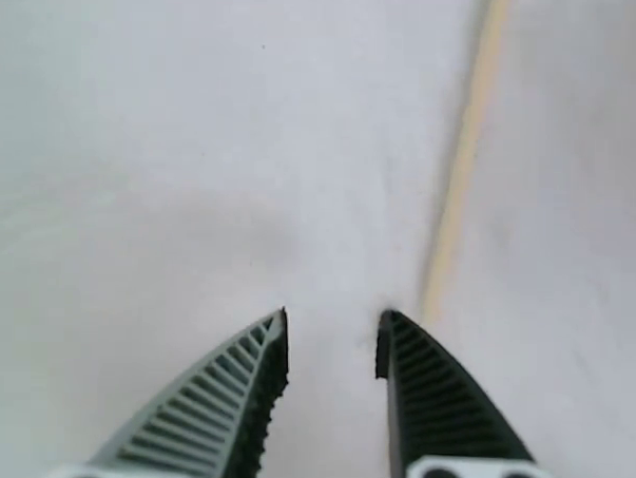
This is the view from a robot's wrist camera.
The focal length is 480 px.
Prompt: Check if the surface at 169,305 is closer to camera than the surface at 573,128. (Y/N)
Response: N

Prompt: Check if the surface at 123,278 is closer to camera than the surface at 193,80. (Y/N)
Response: N

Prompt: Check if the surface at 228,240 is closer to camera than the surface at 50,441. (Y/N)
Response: Y

